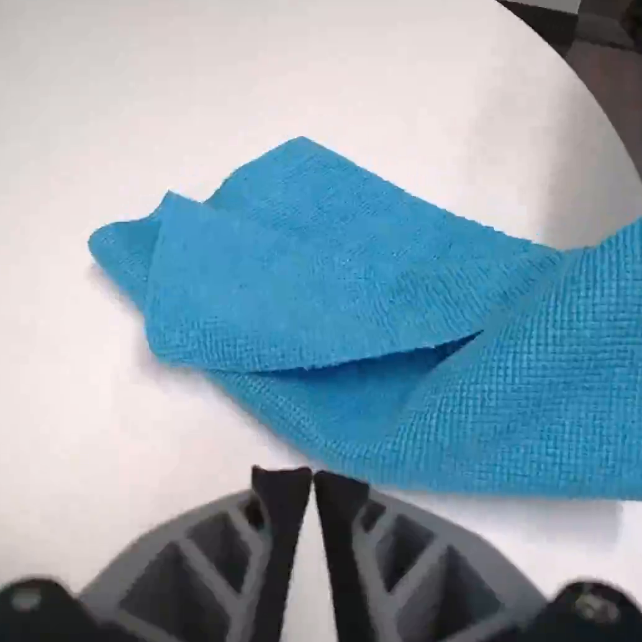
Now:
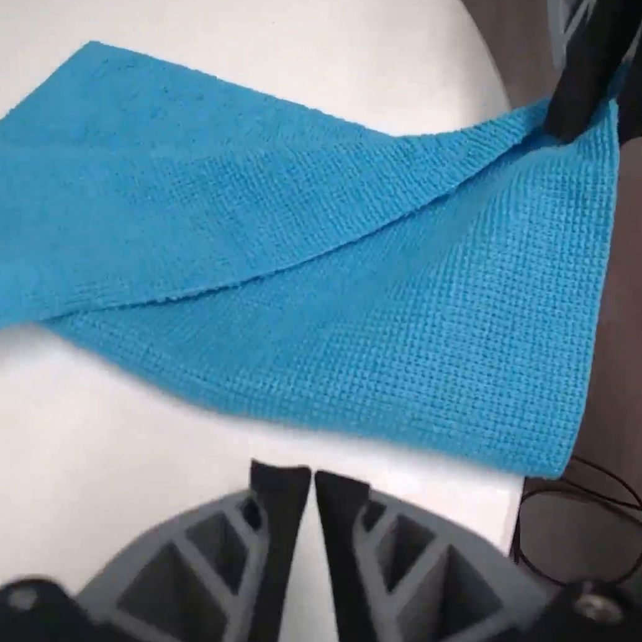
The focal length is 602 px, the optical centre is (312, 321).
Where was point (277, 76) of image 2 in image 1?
[448, 185]
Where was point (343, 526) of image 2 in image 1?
on the gripper
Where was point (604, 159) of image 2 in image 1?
moved
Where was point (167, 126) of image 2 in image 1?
[351, 223]
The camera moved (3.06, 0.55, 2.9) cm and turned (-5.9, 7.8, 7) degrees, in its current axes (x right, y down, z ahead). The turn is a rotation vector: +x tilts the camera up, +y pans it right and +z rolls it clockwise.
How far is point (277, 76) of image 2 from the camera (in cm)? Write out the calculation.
Match in image 1: (448, 185)
Lens distortion: small
Corrected for the turn = (448, 185) rotated by (5.9, -7.8, -7) degrees = (345, 111)
Parallax in x = 345 − 277 = 68 px
Pixels from centre = 345 − 312 = 33 px
Depth = (focal length × move right − pixels from centre × move ahead) / parallax = (602 × 3.06 − 33 × 2.9) / 68 = (1842.12 − 95.7) / 68 = 1746.42 / 68 = 25.7 cm
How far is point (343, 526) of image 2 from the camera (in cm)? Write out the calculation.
Match in image 1: it moves with the camera, so can't triangulate
Estimated depth ≈ 9.7 cm
